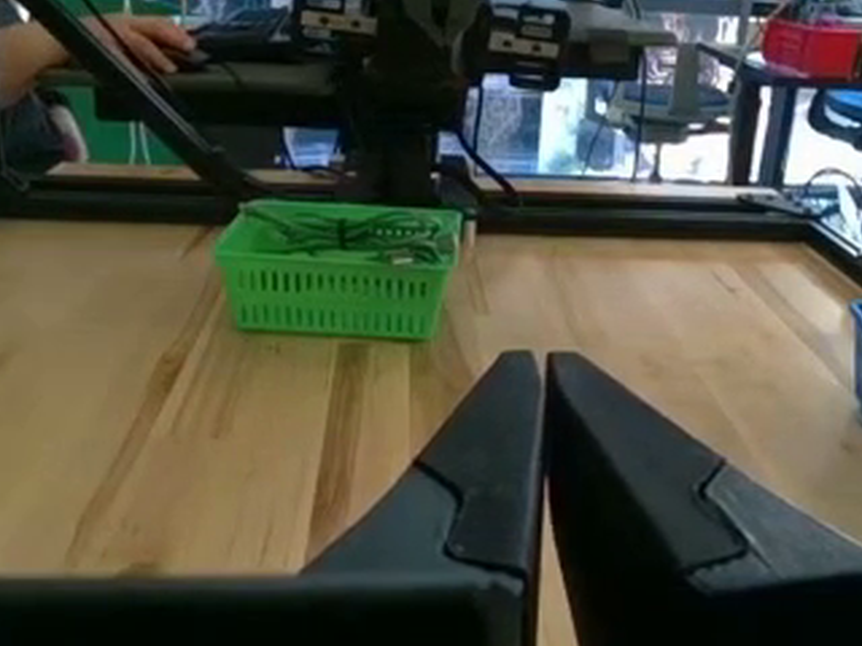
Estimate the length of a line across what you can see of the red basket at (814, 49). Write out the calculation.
Actual size ≈ 25.4 cm
Edges: (763, 44), (856, 55)
Apparent size = √((856 - 763)² + (55 - 44)²) = 94 px
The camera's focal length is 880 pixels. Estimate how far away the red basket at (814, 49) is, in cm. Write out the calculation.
Depth = focal length × actual size / apparent size = 880 × 25.4 / 94 = 237.8 cm
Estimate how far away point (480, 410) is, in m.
0.086
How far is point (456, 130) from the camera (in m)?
0.746
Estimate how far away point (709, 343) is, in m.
0.583
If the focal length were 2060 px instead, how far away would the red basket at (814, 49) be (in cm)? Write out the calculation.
Depth = focal length × actual size / apparent size = 2060 × 25.4 / 94 = 556.6 cm
